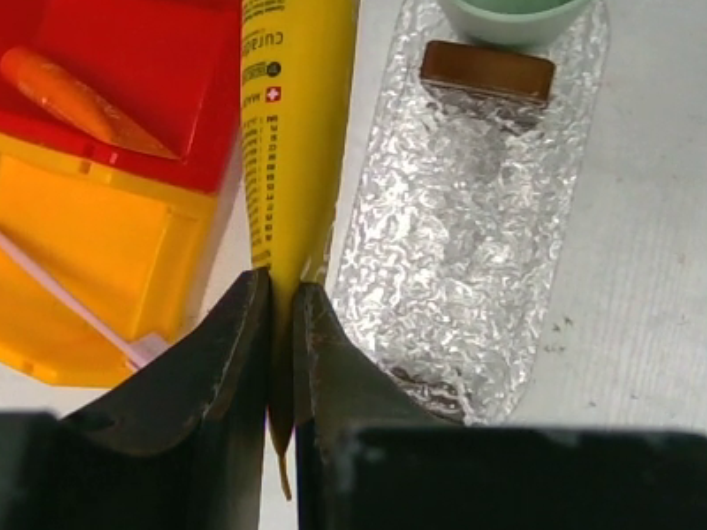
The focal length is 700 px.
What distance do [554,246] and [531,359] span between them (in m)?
0.06

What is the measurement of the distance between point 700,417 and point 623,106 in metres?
0.17

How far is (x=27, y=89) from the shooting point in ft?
1.32

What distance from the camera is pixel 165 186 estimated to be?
37.7 centimetres

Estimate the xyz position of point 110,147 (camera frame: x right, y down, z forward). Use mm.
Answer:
(-128, -62, 354)

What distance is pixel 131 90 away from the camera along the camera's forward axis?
43.1 cm

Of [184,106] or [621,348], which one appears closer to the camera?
[621,348]

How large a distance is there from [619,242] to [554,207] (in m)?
0.04

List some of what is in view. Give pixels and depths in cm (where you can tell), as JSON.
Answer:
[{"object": "clear bumpy tray", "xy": [469, 227]}, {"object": "red bin", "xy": [124, 2], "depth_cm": 43.1}, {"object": "yellow toothpaste tube", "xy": [296, 48], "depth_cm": 14.5}, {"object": "pale toothbrush", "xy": [64, 292], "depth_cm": 41.1}, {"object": "orange toothpaste tube", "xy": [82, 101], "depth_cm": 37.8}]

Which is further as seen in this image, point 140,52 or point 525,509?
point 140,52

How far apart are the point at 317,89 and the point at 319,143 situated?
0.039 ft

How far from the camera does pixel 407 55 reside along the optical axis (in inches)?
15.79

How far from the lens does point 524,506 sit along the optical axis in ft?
0.10

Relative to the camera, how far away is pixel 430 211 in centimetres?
40.1

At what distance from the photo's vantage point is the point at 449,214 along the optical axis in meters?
0.40

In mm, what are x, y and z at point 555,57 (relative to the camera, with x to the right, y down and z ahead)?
(112, -115, 385)

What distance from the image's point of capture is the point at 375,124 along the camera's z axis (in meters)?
0.41

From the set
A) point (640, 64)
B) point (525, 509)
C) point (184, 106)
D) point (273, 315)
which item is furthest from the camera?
point (184, 106)
